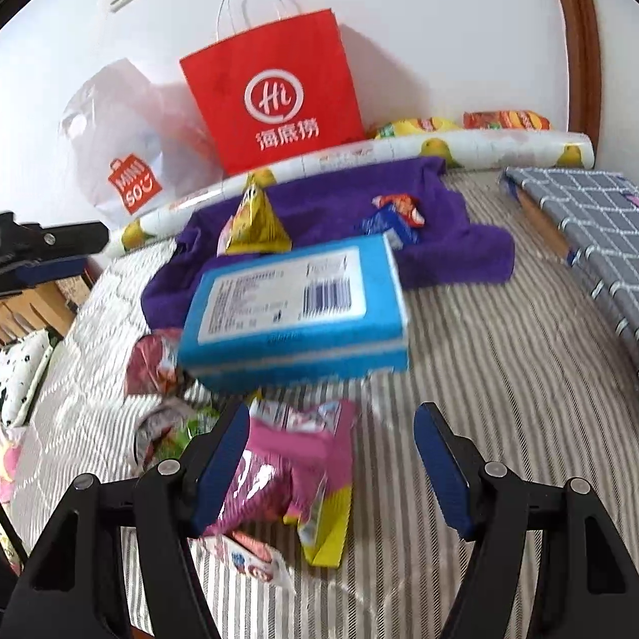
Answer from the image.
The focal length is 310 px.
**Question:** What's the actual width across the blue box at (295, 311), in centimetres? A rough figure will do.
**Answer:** 10 centimetres

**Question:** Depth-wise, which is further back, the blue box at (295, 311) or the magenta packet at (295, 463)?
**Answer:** the blue box

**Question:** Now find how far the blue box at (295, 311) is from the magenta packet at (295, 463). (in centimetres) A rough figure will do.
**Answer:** 9 centimetres

